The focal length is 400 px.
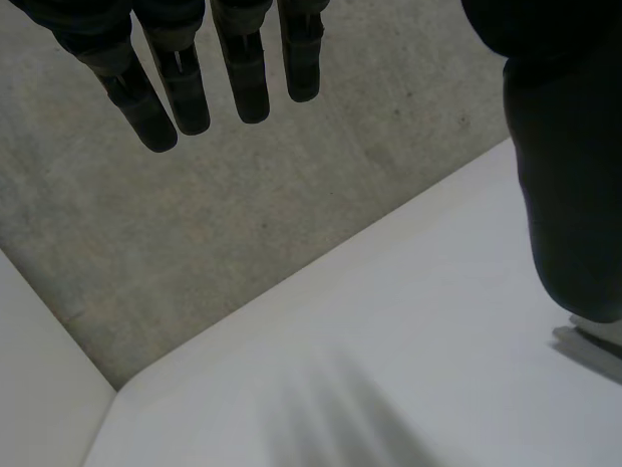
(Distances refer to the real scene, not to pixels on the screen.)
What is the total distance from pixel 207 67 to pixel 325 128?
0.705 feet

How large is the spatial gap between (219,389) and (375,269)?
24.2cm

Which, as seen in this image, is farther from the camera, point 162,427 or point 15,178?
point 15,178

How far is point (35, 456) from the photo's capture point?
430mm

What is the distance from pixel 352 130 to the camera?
69.6 cm

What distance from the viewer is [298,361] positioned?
1.339 feet

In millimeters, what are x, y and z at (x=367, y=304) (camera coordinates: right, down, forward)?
(63, 80, 440)

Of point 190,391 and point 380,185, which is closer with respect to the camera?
point 190,391

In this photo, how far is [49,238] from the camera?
2.005ft

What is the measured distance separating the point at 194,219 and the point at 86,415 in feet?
1.058

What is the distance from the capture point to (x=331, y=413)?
309mm

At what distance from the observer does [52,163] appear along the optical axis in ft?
1.964

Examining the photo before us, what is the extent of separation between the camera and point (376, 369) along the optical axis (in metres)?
0.328

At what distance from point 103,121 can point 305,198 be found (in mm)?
341

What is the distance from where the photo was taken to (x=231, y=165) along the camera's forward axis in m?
0.657

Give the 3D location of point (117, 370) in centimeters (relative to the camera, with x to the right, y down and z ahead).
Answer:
(-32.7, 23.2, 66.0)

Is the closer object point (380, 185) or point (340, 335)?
point (340, 335)

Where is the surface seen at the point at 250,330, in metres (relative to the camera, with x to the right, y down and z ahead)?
(-0.087, 0.140, 0.562)

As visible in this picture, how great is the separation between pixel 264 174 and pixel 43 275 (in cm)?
38.6

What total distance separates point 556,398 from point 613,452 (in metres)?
0.040

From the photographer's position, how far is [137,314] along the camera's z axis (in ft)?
2.151
